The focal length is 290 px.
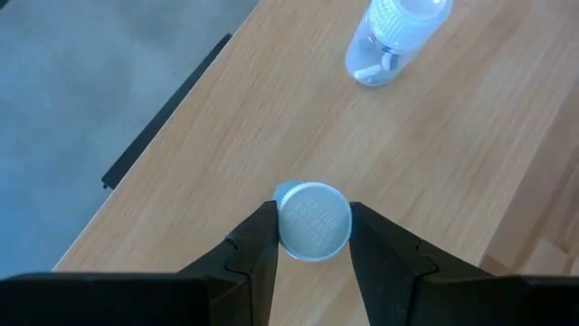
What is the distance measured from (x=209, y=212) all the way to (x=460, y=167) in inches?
5.80

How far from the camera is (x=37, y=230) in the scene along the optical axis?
104.4 cm

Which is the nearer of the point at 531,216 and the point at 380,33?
the point at 380,33

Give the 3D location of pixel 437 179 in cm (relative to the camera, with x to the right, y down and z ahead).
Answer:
(8.5, 0.8, 17.1)

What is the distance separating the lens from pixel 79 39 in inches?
45.23

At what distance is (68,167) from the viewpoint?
1080 mm

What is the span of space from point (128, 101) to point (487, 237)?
123.6 cm

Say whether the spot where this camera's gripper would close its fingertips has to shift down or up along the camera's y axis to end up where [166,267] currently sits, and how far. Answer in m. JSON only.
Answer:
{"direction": "down", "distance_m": 0.036}

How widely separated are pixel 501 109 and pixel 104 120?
4.128 ft

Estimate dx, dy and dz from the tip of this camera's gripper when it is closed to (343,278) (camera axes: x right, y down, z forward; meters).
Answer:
(0.018, 0.043, 0.051)

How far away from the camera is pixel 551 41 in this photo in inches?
7.31

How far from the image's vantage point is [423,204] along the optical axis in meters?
0.168

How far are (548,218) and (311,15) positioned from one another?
34.1 cm

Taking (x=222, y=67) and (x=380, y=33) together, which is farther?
(x=222, y=67)

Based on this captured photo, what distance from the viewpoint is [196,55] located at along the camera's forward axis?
114.7 cm

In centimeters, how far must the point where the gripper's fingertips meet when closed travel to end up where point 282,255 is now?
6.1

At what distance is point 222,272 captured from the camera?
5.8cm

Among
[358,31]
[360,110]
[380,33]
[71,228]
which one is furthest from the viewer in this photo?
[71,228]

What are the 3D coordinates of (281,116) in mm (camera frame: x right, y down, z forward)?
(-6, -29, 170)

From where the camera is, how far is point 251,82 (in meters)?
0.172

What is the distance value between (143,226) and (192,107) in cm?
7.2

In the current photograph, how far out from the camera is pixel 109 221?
158 millimetres

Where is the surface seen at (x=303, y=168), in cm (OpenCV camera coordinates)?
(0.7, 0.2, 16.7)

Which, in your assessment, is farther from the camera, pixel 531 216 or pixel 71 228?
pixel 71 228

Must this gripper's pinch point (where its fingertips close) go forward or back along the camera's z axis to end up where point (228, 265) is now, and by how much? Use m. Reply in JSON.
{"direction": "back", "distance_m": 0.049}

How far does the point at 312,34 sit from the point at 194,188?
0.115m

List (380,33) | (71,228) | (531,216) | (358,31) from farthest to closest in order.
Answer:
1. (71,228)
2. (531,216)
3. (358,31)
4. (380,33)
